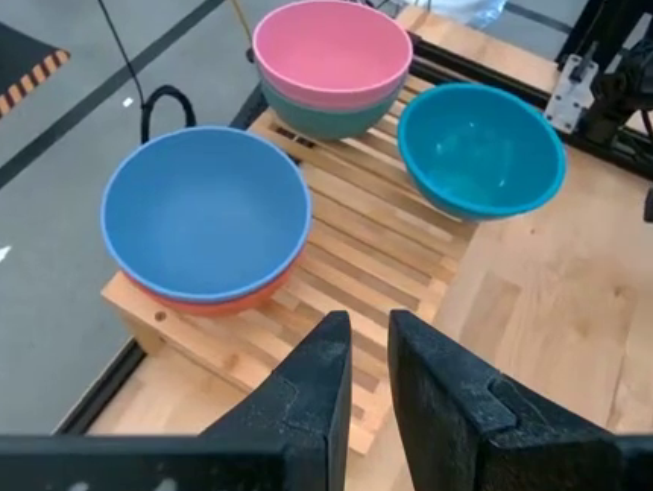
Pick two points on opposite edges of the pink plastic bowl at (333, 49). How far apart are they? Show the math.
Real size: about 14.6 cm
Opposite edges: (255, 55), (412, 55)
Size in the image = 412 - 255 = 157 px
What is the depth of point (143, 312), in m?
0.41
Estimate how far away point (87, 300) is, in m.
1.46
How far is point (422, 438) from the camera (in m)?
0.08
